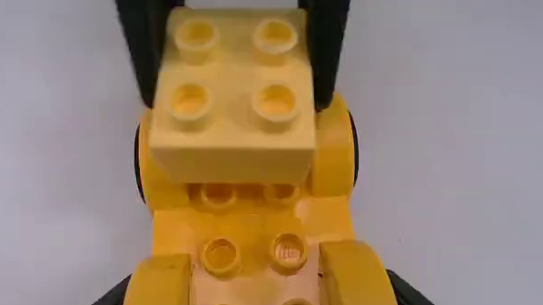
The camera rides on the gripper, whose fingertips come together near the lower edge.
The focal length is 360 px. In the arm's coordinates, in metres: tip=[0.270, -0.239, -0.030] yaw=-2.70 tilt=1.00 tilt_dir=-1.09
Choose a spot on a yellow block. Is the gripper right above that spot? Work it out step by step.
Yellow block: at (232, 115)
Going straight down, the gripper lands at: (262, 290)
Offset right in the image ≈ -0.003 m
Offset up in the image ≈ 0.026 m
Image right, in the arm's axes = (cos(yaw), sin(yaw)) = (cos(-2.70), sin(-2.70)) = (-0.904, -0.427)
Image up, in the arm's axes = (-sin(yaw), cos(yaw)) = (0.427, -0.904)
Move = offset right · image right + offset up · image up = -0.003 · (-0.904, -0.427) + 0.026 · (0.427, -0.904) = (0.014, -0.022) m
Goal = tip + move = (0.270, -0.239) + (0.014, -0.022) = (0.284, -0.261) m
Length of the move = √(0.014² + (-0.022)²) = 0.026 m
Lined up (within 0.02 m)? 0.026 ≥ 0.02, so no
